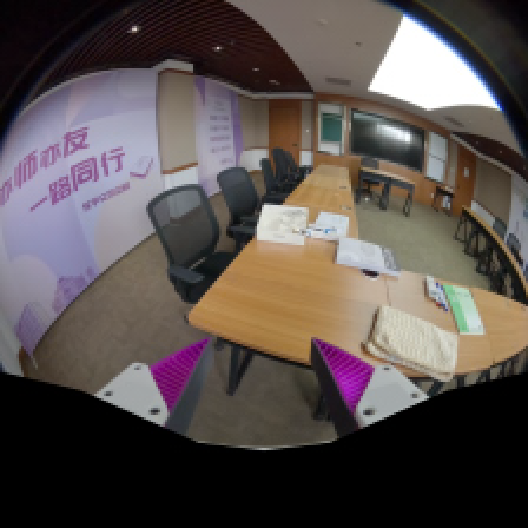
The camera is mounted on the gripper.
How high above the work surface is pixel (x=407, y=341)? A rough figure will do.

3 cm.

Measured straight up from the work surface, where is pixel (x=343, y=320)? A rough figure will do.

0 cm.

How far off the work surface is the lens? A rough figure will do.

46 cm.

